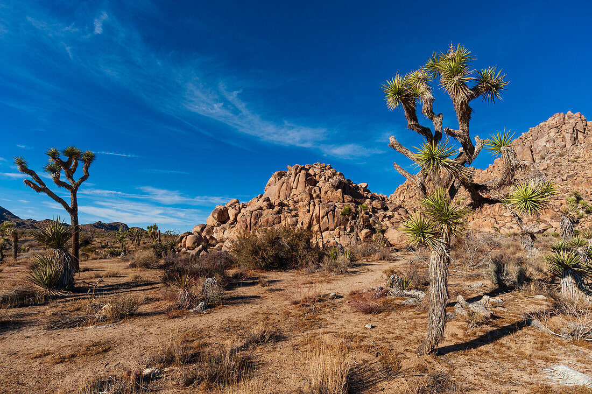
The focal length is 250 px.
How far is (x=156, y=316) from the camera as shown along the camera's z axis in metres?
7.44

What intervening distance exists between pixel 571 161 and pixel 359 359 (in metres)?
59.0

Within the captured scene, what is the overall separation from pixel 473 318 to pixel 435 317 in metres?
2.84

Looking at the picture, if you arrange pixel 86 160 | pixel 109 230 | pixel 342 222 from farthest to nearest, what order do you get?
1. pixel 109 230
2. pixel 342 222
3. pixel 86 160

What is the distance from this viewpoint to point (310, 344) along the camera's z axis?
17.9ft

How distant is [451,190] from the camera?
5.29 metres

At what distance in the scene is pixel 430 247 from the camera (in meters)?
4.79

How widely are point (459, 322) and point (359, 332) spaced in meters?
2.81

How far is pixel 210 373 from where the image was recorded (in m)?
4.05

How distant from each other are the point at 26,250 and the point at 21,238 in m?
15.9

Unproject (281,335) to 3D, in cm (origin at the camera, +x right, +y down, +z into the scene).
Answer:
(-34, 332, 603)

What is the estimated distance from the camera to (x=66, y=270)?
10352 millimetres

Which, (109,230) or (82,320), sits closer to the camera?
(82,320)

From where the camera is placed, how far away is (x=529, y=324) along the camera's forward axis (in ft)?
20.7

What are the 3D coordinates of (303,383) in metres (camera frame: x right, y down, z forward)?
(0.12, 2.97, 4.00)

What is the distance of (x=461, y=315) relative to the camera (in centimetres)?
708

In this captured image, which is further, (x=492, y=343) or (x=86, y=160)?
(x=86, y=160)

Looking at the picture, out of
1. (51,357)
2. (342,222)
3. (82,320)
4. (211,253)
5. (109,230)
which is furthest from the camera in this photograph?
(109,230)

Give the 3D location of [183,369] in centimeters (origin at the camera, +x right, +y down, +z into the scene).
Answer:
(-195, 298, 435)

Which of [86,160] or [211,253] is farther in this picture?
[211,253]

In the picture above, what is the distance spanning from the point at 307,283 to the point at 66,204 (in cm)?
1458

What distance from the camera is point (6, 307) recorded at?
7875 millimetres

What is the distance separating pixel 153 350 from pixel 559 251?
11820 millimetres
